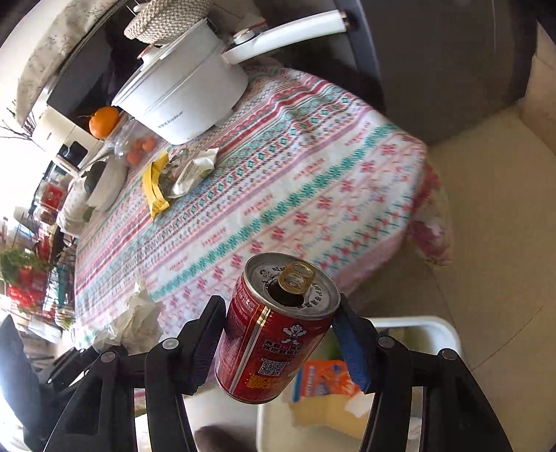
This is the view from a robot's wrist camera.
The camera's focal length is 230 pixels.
(1) By how much does the camera's distance to the point at x=324, y=379 exceed its distance to the red drink can at x=277, y=331? A rough figure will do. Say it as you would aloud.
Solution: One hundred eighty-two millimetres
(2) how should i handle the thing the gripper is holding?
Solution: keep a gentle grip so the thin metal doesn't crush, and hold it upright in case there's any liquid left inside.
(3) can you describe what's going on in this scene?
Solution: a black gripper is holding an opened red can above a white bin with some rubbish in it. beside it is a table with a striped, patterned cloth, with a white pot, some wrappers and other clutter on it. the floor on the right is plain beige.
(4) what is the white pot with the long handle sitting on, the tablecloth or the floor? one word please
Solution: tablecloth
